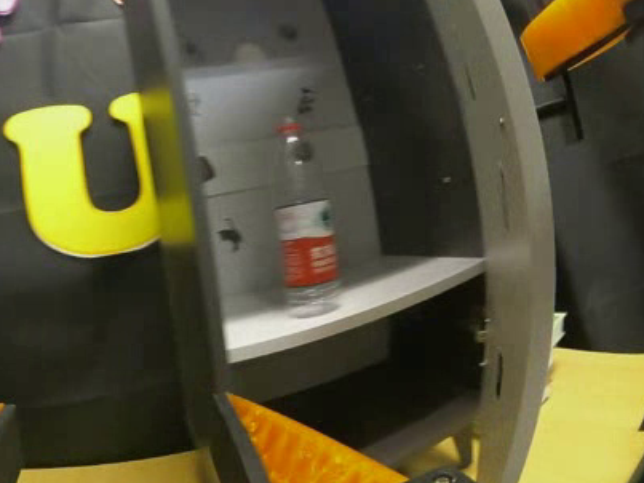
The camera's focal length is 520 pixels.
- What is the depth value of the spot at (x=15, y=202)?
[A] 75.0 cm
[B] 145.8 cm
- A
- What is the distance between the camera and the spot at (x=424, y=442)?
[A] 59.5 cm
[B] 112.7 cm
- A
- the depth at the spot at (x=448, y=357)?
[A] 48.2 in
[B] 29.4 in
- B
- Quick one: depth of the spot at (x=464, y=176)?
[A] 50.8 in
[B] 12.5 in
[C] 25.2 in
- C
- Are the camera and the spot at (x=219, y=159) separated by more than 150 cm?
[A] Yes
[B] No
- B
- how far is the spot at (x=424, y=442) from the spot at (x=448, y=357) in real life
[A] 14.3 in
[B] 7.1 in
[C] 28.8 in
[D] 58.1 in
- B
